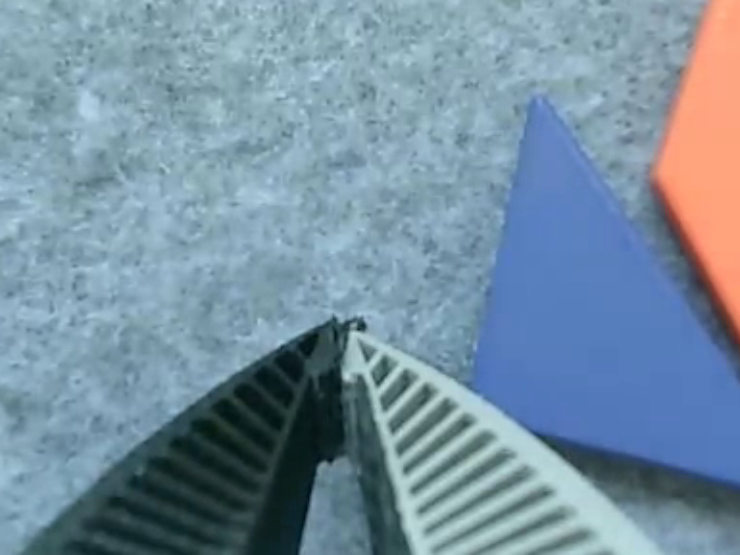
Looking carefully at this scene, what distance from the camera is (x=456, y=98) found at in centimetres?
13.0

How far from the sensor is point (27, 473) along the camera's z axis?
0.140m

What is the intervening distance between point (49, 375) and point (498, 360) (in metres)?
0.071

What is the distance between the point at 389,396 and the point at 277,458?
0.017 metres

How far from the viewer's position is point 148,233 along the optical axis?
137 mm

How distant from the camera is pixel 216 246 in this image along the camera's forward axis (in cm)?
13.5

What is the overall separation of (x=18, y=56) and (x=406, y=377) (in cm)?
8.3

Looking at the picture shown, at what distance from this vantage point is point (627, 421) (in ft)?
0.385

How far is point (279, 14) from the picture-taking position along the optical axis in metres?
0.133

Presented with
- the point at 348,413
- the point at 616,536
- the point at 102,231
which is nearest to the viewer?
the point at 616,536

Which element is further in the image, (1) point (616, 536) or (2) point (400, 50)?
(2) point (400, 50)

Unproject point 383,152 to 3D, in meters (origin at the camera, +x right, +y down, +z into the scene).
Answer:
(0.002, -0.019, 0.131)

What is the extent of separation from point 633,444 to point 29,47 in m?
0.110

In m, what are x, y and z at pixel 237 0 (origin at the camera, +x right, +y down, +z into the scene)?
(-0.021, -0.044, 0.134)

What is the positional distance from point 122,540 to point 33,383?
0.059 metres

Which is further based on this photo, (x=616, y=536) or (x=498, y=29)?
(x=498, y=29)

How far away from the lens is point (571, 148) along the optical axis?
0.390 ft

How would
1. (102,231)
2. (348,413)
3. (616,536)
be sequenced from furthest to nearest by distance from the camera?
(102,231)
(348,413)
(616,536)

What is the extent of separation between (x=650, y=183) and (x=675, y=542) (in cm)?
5.1

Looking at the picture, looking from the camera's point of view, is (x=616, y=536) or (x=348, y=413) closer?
(x=616, y=536)

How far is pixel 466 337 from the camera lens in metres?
0.130

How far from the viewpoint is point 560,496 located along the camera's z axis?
0.298ft

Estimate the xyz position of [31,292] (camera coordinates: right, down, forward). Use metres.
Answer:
(-0.054, 0.002, 0.140)
